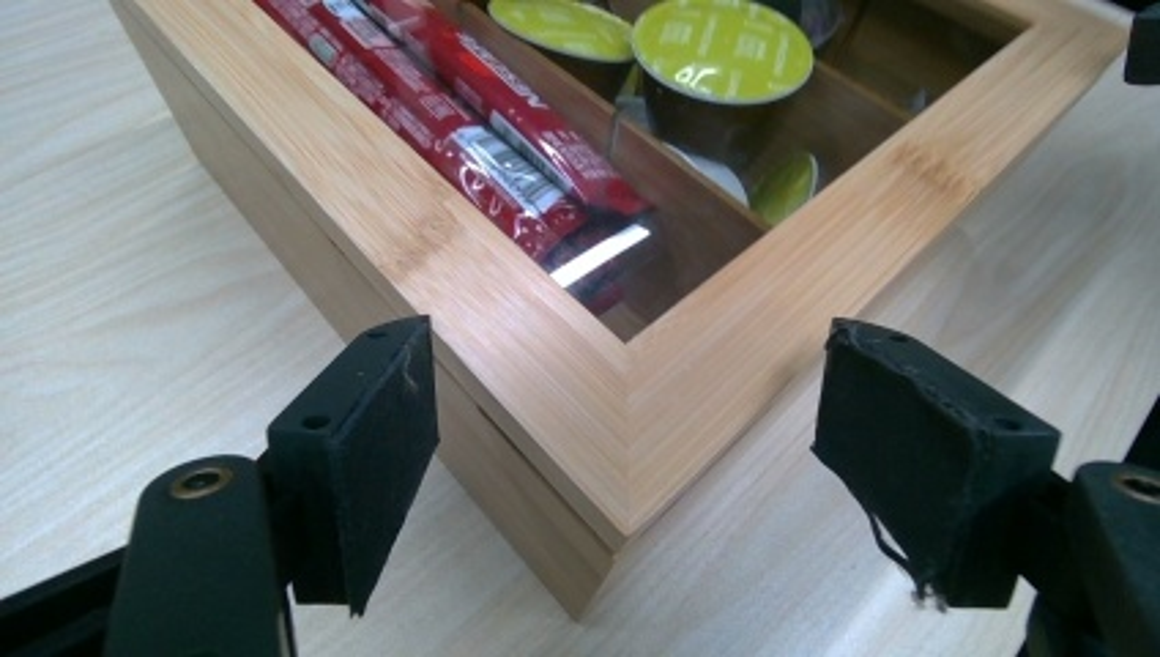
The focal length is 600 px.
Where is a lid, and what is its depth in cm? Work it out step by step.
Pixel: (723, 47)
Edge pixels: (636, 52), (811, 52)
Apparent size = 811 - 636 = 175 px
Actual size ≈ 5.2 cm
Distance = focal length * actual size / apparent size = 600 * 5.2 / 175 = 17.8 cm
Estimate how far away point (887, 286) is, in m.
0.121
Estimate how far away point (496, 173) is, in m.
0.155
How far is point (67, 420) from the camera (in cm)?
17.7
